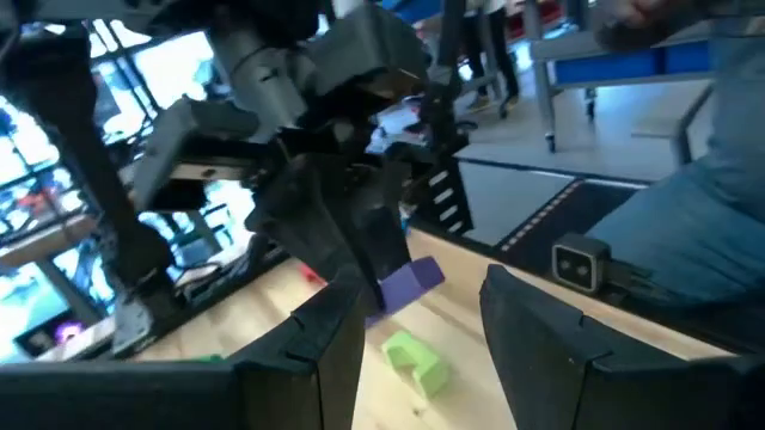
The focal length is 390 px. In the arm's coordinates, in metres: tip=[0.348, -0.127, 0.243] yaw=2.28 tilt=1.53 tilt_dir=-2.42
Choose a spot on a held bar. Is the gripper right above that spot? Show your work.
Held bar: at (412, 283)
Where the gripper would land: below the image
Error right in the image ≈ -0.012 m
Error up in the image ≈ 0.067 m
Image right, in the arm's axes = (cos(yaw), sin(yaw)) = (cos(2.28), sin(2.28)) = (-0.651, 0.759)
Image up, in the arm's axes = (-sin(yaw), cos(yaw)) = (-0.759, -0.651)
Move = error right × image right + error up × image up = -0.012 × (-0.651, 0.759) + 0.067 × (-0.759, -0.651) = (-0.043, -0.053) m
New position = tip + move = (0.348, -0.127) + (-0.043, -0.053) = (0.305, -0.180) m
Distance to move = √((-0.043)² + (-0.053)²) = 0.068 m
Lined up (within 0.02 m)? 0.068 ≥ 0.02, so no
